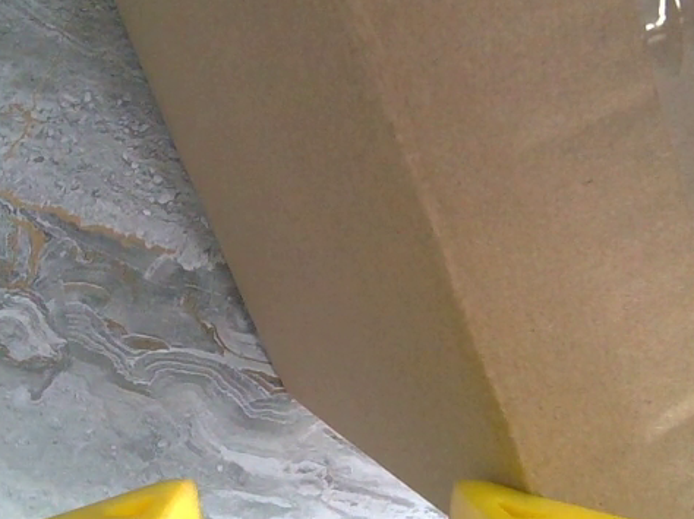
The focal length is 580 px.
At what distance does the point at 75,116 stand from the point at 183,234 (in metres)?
0.058

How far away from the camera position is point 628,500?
9.1cm

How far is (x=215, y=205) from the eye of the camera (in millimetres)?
194

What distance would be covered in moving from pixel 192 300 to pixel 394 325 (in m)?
0.134

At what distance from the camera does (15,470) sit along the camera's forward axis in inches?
7.62

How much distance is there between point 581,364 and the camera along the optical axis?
0.292 ft

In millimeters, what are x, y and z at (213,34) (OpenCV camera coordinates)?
(-30, -50, 128)

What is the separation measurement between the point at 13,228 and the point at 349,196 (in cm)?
15.4

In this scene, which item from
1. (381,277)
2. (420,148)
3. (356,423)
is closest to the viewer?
(420,148)

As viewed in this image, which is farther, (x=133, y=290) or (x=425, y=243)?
(x=133, y=290)

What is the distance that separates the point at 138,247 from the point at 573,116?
168 millimetres

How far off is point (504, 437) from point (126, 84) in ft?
0.631

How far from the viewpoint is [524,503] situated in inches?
3.02

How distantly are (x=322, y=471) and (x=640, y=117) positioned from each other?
0.186 m

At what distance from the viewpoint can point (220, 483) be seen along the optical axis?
21.9 centimetres

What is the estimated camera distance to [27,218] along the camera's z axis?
0.200 m

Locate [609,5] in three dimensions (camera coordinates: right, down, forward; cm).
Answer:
(4.2, -4.1, 9.7)

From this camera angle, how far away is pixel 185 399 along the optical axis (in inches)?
8.52

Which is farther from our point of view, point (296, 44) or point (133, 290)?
point (133, 290)

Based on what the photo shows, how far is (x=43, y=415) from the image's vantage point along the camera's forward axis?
0.198 meters

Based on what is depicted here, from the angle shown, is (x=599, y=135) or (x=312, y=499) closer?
(x=599, y=135)

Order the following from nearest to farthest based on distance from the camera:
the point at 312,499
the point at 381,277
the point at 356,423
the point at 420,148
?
1. the point at 420,148
2. the point at 381,277
3. the point at 356,423
4. the point at 312,499

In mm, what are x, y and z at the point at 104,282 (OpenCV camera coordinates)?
(-90, 9, 209)
